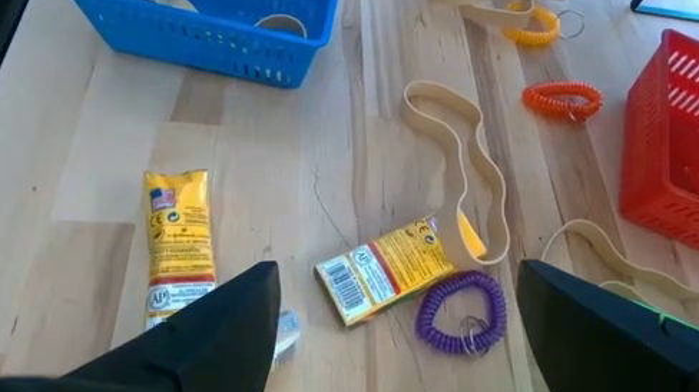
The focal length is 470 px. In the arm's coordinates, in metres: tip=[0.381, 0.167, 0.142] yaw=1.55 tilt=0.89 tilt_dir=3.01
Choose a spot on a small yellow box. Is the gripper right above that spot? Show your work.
Small yellow box: at (384, 269)
Where the gripper would land: (345, 377)
Error right in the image: about 0.019 m
Error up in the image: about 0.054 m
Image right, in the arm's axes = (cos(yaw), sin(yaw)) = (cos(1.55), sin(1.55)) = (0.021, 1.000)
Image up, in the arm's axes = (-sin(yaw), cos(yaw)) = (-1.000, 0.021)
Move = error right * image right + error up * image up = 0.019 * (0.021, 1.000) + 0.054 * (-1.000, 0.021) = (-0.054, 0.020) m
Goal = tip + move = (0.381, 0.167) + (-0.054, 0.020) = (0.327, 0.187) m
Length of the move = sqrt((-0.054)^2 + 0.020^2) = 0.058 m
Lined up (within 0.02 m)? 0.058 >= 0.02, so no
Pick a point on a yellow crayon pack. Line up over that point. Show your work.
Yellow crayon pack: at (179, 246)
Where the gripper would land: (345, 377)
Error right in the image: about -0.087 m
Error up in the image: about 0.054 m
Image right, in the arm's axes = (cos(yaw), sin(yaw)) = (cos(1.55), sin(1.55)) = (0.021, 1.000)
Image up, in the arm's axes = (-sin(yaw), cos(yaw)) = (-1.000, 0.021)
Move = error right * image right + error up * image up = -0.087 * (0.021, 1.000) + 0.054 * (-1.000, 0.021) = (-0.056, -0.086) m
Goal = tip + move = (0.381, 0.167) + (-0.056, -0.086) = (0.325, 0.081) m
Length of the move = sqrt((-0.056)^2 + (-0.086)^2) = 0.103 m
Lined up before moving (within 0.02 m)? 0.103 >= 0.02, so no
